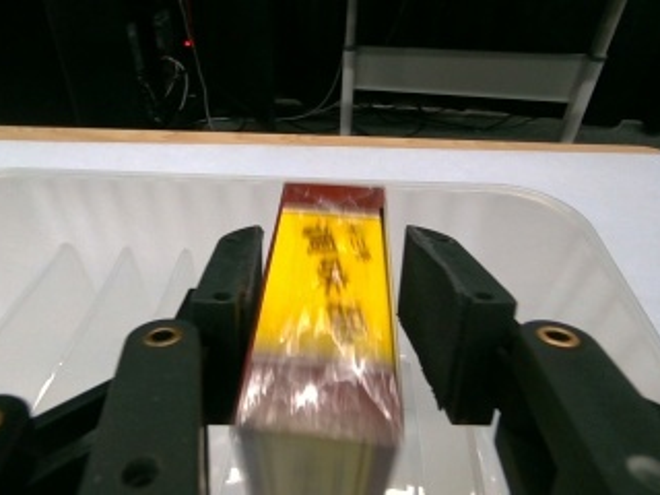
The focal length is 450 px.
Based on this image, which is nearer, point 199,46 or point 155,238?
point 155,238

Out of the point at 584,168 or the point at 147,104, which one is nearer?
the point at 584,168

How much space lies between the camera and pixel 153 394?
57 mm

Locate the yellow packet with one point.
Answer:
[326,300]

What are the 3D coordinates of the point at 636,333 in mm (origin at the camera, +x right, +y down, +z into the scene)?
(79, 22, 122)

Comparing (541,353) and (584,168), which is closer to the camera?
(541,353)

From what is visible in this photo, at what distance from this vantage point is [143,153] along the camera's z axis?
367 millimetres

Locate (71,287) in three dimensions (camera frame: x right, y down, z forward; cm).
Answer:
(-11.0, 1.7, 18.0)

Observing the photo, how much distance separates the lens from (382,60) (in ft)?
5.156

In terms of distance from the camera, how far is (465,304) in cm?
7.8

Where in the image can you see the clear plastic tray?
(3, 256)

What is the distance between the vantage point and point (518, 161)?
36.8cm

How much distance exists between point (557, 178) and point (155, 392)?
35.8cm

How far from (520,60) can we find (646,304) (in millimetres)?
1528

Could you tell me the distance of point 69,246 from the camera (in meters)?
0.184

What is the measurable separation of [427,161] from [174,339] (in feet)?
1.064

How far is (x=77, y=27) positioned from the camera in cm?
117.1

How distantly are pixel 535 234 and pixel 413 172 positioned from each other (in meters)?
0.197

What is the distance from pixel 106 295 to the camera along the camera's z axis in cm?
17.2
